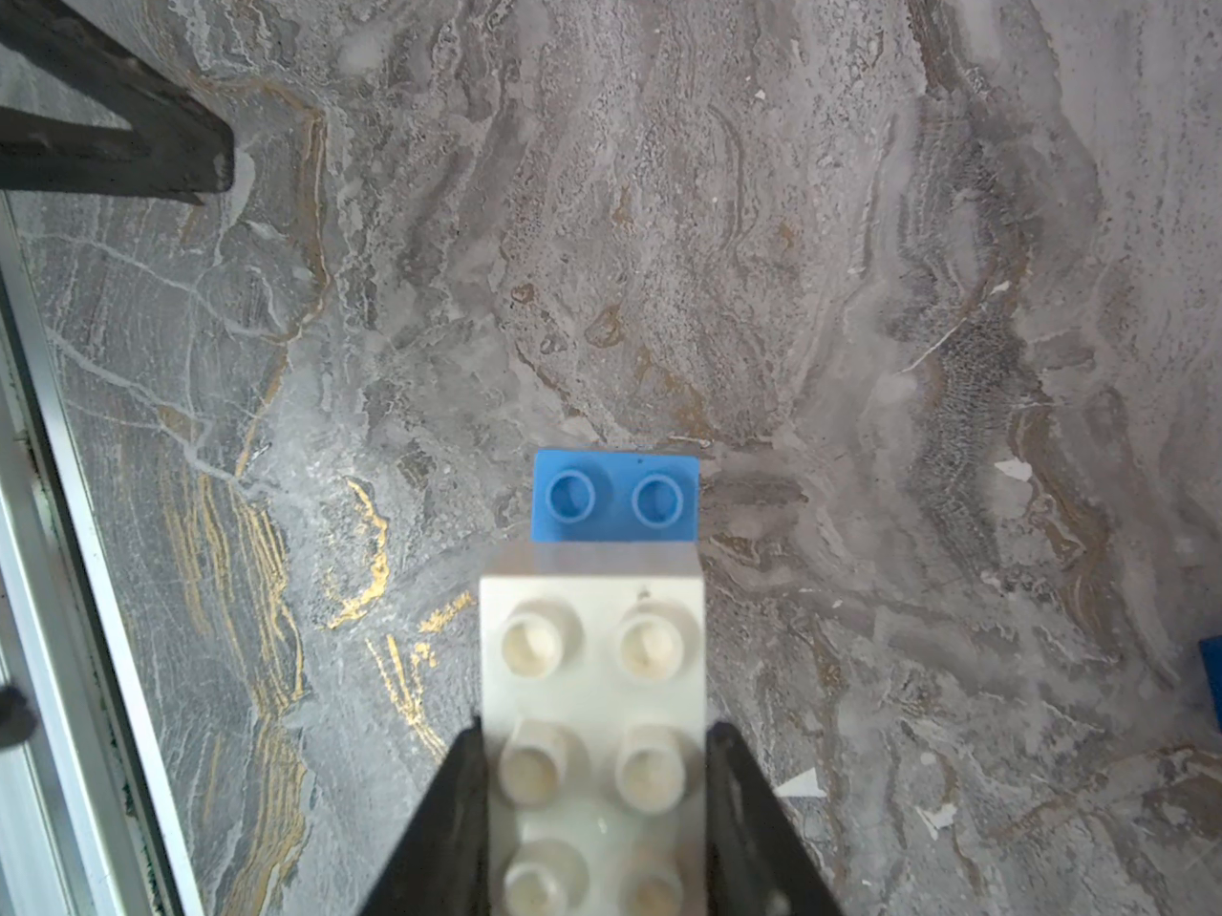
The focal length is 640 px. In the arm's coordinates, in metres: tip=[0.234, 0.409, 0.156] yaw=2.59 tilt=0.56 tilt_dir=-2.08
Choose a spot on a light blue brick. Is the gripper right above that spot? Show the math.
Light blue brick: at (613, 494)
Spot straight below the gripper: (605, 766)
Gap right in the picture ≈ 0.001 m
Gap up in the picture ≈ 0.037 m
Picture right, in the arm's axes = (cos(yaw), sin(yaw)) = (cos(2.59), sin(2.59)) = (-0.852, 0.524)
Picture up, in the arm's axes = (-sin(yaw), cos(yaw)) = (-0.524, -0.852)
Move = gap right * picture right + gap up * picture up = 0.001 * (-0.852, 0.524) + 0.037 * (-0.524, -0.852) = (-0.020, -0.031) m
Target = tip + move = (0.234, 0.409) + (-0.020, -0.031) = (0.214, 0.378) m
Distance to move = sqrt((-0.020)^2 + (-0.031)^2) = 0.037 m
Lined up (within 0.02 m)? 0.037 >= 0.02, so no
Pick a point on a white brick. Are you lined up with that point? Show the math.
White brick: at (592, 618)
Spot straight below the gripper: (605, 766)
Gap right in the picture ≈ -0.001 m
Gap up in the picture ≈ 0.021 m
Picture right, in the arm's axes = (cos(yaw), sin(yaw)) = (cos(2.59), sin(2.59)) = (-0.852, 0.524)
Picture up, in the arm's axes = (-sin(yaw), cos(yaw)) = (-0.524, -0.852)
Move = gap right * picture right + gap up * picture up = -0.001 * (-0.852, 0.524) + 0.021 * (-0.524, -0.852) = (-0.010, -0.018) m
Target = tip + move = (0.234, 0.409) + (-0.010, -0.018) = (0.224, 0.391) m
Distance to move = sqrt((-0.010)^2 + (-0.018)^2) = 0.021 m
Lined up (within 0.02 m)? 0.021 >= 0.02, so no
